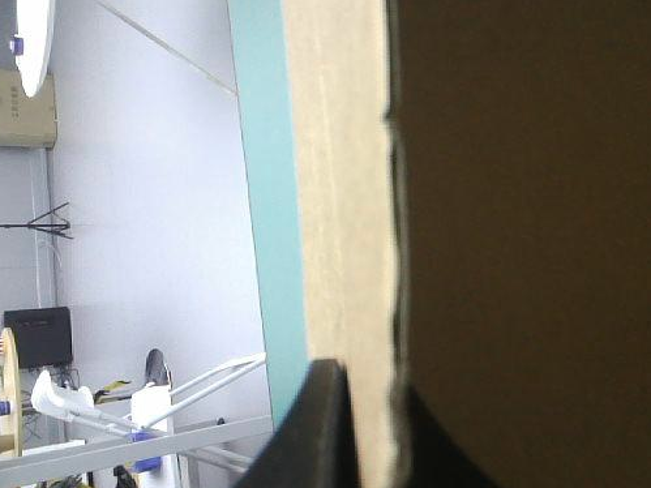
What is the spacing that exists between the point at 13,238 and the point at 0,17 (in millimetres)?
1521

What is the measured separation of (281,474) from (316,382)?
26 mm

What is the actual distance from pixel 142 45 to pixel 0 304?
2.282 metres

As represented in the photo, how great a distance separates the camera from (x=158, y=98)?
296.1cm

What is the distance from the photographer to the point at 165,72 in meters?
2.889

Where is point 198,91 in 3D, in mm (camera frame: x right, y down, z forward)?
(-503, -607, 2592)

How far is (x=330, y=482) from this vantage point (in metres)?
0.078

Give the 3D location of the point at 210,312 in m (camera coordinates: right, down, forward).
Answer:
(-0.452, 0.271, 2.573)

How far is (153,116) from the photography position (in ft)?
9.942

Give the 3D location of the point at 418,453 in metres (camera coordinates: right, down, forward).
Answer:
(0.012, 0.027, 0.083)

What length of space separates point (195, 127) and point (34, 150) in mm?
2526

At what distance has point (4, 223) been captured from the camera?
177.23 inches

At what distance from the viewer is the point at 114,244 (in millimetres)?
3570

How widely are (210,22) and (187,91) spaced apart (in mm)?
348

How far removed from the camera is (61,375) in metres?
4.306

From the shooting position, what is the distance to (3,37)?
455.7cm

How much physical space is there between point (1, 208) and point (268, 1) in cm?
453.0

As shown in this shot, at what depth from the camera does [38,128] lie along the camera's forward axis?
14.866ft
